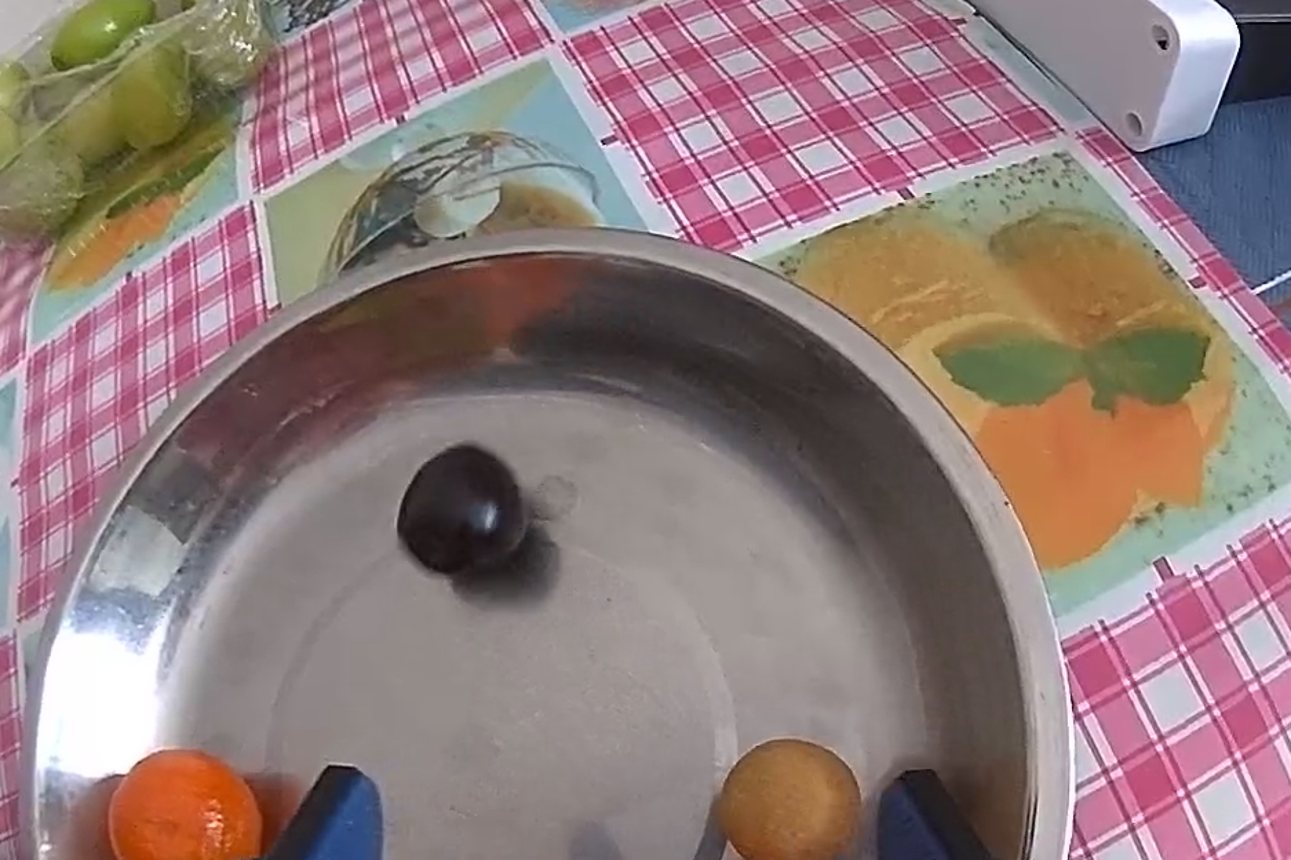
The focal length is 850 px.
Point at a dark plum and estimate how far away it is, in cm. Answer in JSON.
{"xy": [463, 518], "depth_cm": 17.5}
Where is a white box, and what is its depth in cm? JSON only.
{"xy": [1090, 2], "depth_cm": 17.8}
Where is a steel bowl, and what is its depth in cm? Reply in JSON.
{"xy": [994, 546], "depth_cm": 13.5}
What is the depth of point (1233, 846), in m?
0.130
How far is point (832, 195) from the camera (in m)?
0.211
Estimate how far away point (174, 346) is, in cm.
25.6
